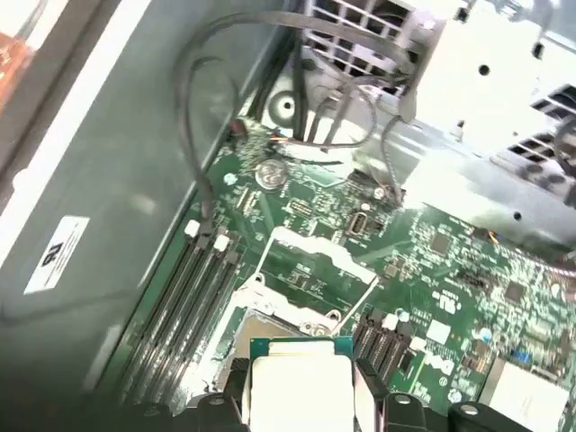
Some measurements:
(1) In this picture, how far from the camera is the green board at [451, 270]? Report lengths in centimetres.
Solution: around 23.7cm
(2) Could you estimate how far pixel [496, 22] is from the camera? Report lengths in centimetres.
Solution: around 16.3cm
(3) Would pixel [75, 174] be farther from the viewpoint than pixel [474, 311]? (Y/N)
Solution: N
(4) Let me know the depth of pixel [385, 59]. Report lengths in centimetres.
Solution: around 21.9cm
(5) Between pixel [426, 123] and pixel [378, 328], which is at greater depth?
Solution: pixel [378, 328]
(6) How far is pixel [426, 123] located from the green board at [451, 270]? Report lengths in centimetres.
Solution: around 11.7cm
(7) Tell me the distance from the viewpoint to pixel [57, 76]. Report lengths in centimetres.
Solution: around 9.1cm
